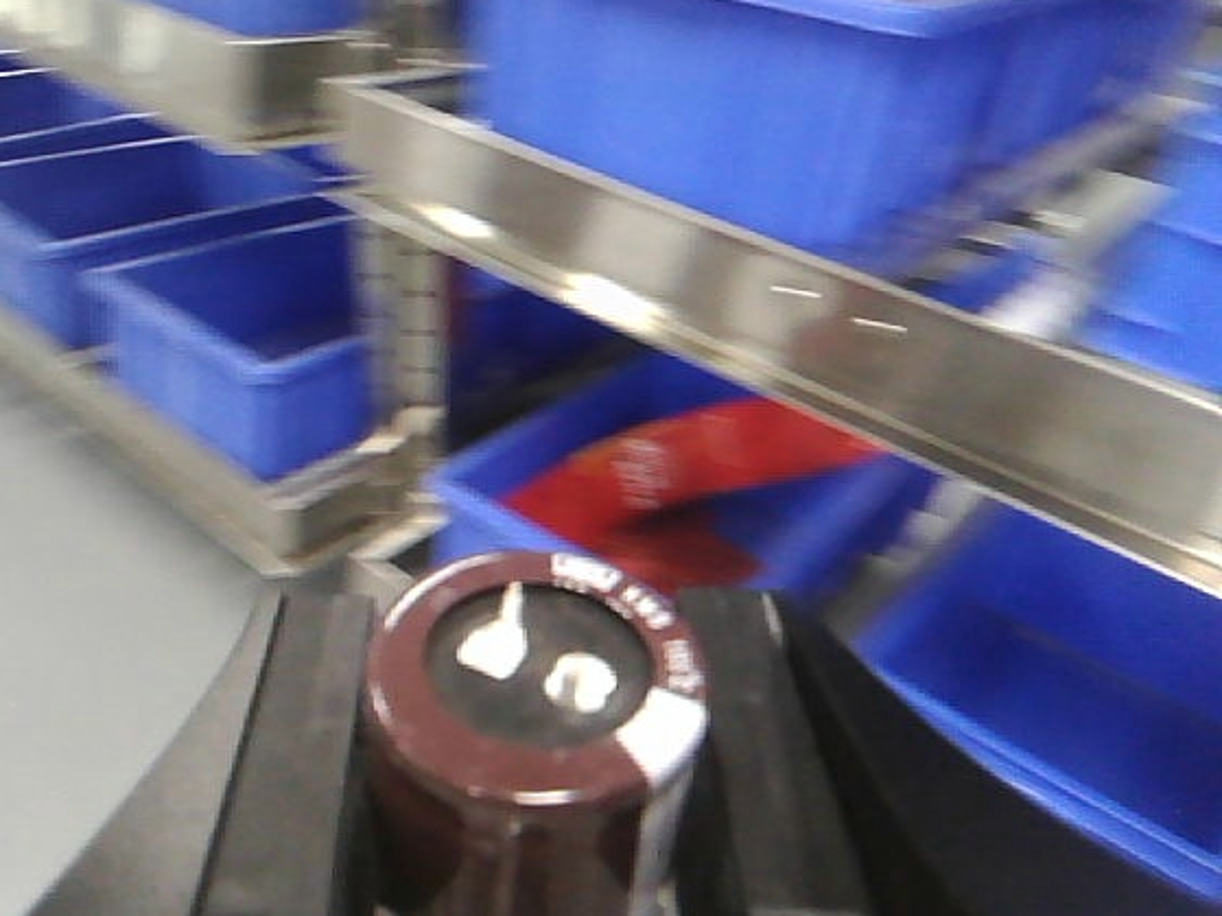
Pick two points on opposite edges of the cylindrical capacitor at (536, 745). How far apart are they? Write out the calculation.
Real span ≈ 2.8 cm
Opposite edges: (372, 745), (698, 745)
Apparent span = 698 - 372 = 326 px
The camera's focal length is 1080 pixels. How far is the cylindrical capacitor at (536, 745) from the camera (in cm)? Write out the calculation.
Distance from the camera = focal length × real span / apparent span = 1080 × 2.8 / 326 = 9.3 cm
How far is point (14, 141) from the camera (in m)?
1.676
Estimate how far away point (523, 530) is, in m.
0.992
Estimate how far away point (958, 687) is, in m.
1.060
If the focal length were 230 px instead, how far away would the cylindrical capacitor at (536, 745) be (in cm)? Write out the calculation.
Distance from the camera = focal length × real span / apparent span = 230 × 2.8 / 326 = 2.0 cm
